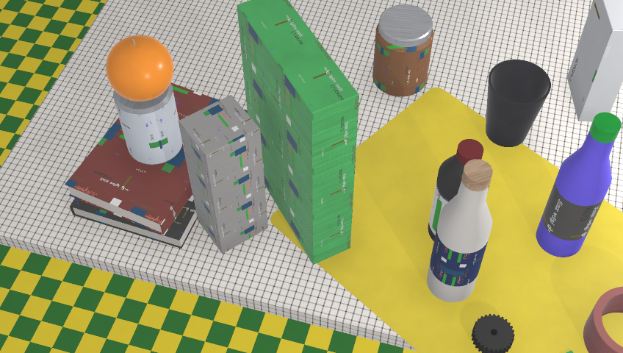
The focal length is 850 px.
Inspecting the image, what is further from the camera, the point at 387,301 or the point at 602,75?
the point at 602,75

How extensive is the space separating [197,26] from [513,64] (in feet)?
1.660

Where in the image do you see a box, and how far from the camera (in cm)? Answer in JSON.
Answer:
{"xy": [225, 172], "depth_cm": 97.8}

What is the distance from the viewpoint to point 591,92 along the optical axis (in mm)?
1180

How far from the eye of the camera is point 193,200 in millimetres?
1124

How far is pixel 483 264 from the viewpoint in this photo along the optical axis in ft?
3.565

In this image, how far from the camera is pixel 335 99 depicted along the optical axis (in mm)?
862

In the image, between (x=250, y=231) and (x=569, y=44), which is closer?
(x=250, y=231)

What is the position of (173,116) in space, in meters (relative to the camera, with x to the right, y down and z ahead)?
(-0.176, -0.077, 1.085)

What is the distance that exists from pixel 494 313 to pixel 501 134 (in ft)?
0.878

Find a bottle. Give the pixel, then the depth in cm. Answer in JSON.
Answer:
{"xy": [461, 236], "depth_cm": 94.0}

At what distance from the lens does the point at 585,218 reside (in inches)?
40.27

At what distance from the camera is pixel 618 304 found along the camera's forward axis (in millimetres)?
1027

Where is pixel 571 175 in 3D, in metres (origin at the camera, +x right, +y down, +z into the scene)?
(0.301, -0.001, 0.983)

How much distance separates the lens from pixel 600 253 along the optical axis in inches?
43.13

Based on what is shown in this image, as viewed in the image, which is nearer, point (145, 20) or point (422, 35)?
point (422, 35)

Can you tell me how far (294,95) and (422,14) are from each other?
1.277 ft

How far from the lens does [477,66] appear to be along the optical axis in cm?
129.8

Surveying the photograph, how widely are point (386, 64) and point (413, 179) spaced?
0.568 ft
